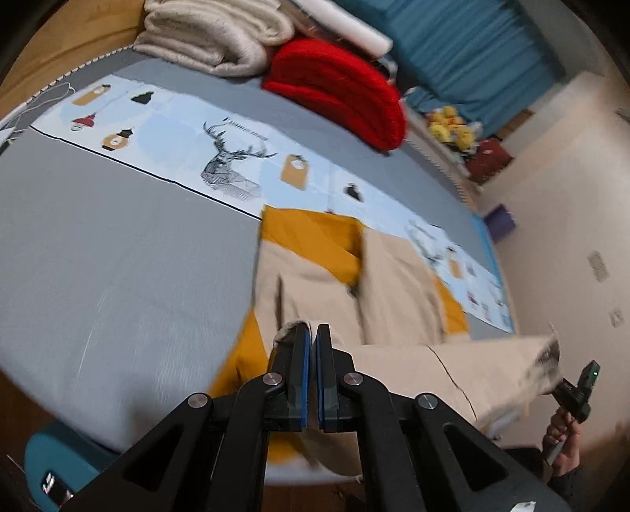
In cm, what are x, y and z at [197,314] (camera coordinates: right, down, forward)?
(-13.2, 5.5, 24.9)

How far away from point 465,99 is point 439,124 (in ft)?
2.29

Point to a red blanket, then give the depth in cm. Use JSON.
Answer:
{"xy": [342, 91], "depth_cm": 58.7}

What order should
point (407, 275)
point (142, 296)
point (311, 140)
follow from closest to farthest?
1. point (142, 296)
2. point (407, 275)
3. point (311, 140)

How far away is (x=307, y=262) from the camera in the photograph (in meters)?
0.34

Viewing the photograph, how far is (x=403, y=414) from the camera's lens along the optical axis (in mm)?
65

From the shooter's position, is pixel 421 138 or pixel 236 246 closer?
pixel 236 246

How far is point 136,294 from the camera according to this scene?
217mm

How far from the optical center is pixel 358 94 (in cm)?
58.5

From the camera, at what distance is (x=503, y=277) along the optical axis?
0.91m

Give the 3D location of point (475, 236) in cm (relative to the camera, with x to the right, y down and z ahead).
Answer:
(77.5, -14.3, 98.0)

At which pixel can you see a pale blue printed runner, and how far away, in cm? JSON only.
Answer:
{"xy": [221, 157], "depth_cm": 37.9}

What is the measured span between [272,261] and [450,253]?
2.059 feet

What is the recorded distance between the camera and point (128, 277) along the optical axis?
0.22m

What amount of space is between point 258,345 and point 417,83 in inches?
39.76

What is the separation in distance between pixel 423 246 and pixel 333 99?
0.52 m

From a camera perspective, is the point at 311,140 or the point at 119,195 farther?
the point at 311,140

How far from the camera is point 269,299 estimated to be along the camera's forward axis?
0.29 m

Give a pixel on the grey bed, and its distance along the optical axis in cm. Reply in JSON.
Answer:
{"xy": [117, 256], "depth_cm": 21.9}

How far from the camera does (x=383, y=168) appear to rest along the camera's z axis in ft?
2.37
